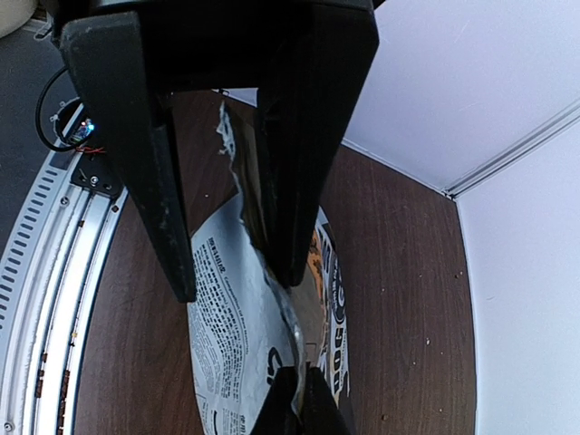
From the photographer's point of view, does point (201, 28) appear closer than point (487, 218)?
Yes

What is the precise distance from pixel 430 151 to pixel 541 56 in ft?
1.144

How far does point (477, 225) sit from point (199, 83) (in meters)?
0.769

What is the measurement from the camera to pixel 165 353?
0.301 metres

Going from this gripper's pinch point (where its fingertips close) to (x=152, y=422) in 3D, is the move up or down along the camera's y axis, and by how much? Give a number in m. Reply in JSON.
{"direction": "down", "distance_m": 0.172}

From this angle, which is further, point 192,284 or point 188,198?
point 188,198

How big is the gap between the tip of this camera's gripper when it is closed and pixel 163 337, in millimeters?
276

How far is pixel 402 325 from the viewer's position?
47.8 cm

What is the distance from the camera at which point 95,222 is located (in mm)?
318

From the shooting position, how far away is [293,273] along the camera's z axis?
0.317ft

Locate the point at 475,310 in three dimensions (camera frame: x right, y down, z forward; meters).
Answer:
(0.417, 0.219, 0.602)

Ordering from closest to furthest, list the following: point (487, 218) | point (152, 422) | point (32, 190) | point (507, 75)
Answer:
point (152, 422) < point (32, 190) < point (507, 75) < point (487, 218)

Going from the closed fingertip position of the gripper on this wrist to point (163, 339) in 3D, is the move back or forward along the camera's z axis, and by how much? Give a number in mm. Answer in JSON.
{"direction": "forward", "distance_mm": 215}

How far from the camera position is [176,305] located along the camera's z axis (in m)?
0.331

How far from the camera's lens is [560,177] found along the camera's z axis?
49.6 centimetres

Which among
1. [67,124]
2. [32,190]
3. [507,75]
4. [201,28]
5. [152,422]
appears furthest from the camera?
[507,75]

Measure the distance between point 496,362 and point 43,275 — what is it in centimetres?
80.4

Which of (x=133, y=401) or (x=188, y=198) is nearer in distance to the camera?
(x=133, y=401)

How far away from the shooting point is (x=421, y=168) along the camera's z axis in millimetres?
728

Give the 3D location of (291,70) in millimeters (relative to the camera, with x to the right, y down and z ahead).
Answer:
(-1, -38, 75)

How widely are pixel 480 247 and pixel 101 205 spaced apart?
77.2cm

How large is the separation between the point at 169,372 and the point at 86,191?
0.239m

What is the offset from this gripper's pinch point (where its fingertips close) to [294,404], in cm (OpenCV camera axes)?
(-0.2, -0.3, -1.9)

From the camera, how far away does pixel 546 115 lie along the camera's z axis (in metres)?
0.510

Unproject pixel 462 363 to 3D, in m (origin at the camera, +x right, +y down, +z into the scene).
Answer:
(0.345, 0.305, 0.516)

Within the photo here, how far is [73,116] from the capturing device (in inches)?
13.74

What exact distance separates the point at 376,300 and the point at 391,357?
0.099 meters
